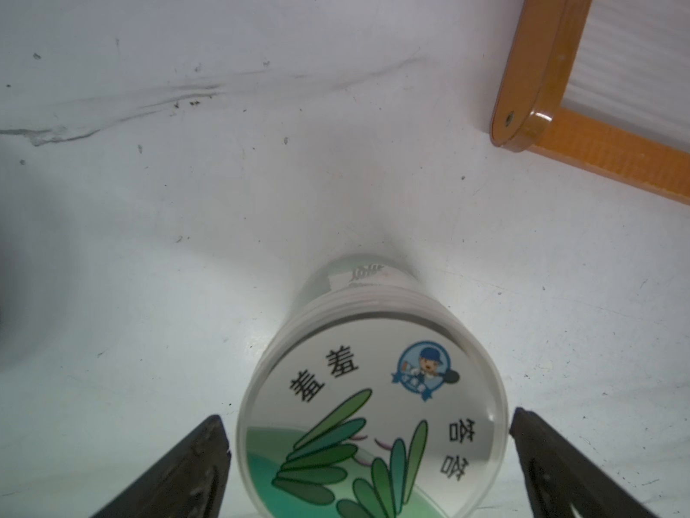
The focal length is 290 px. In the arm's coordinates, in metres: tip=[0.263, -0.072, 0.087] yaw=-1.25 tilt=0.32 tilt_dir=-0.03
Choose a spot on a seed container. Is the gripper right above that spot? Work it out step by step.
Seed container: pixel (373, 399)
Where the gripper would land: (364, 424)
Gap right in the image: about 0.001 m
Gap up in the image: about 0.015 m
Image right, in the arm's axes = (cos(yaw), sin(yaw)) = (cos(-1.25), sin(-1.25)) = (0.315, -0.949)
Image up, in the arm's axes = (-sin(yaw), cos(yaw)) = (0.949, 0.315)
Move = gap right * image right + gap up * image up = 0.001 * (0.315, -0.949) + 0.015 * (0.949, 0.315) = (0.015, 0.004) m
Goal = tip + move = (0.263, -0.072) + (0.015, 0.004) = (0.278, -0.068) m
Distance to move = sqrt(0.015^2 + 0.004^2) = 0.016 m
Lined up (within 0.02 m)? 0.016 < 0.02, so yes
